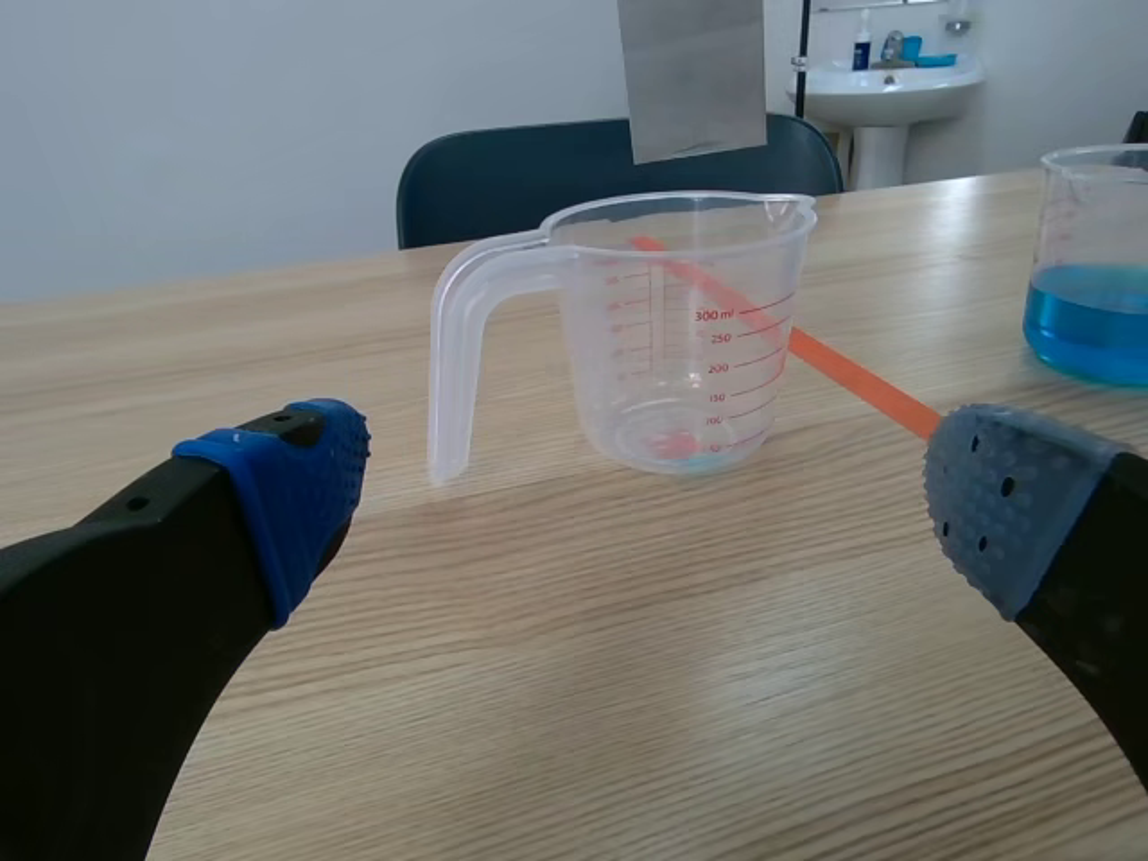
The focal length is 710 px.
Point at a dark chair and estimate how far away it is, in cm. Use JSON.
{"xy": [592, 171], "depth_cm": 70.3}
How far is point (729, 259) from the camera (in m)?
0.209
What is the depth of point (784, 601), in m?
0.204
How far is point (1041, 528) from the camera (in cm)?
8.7
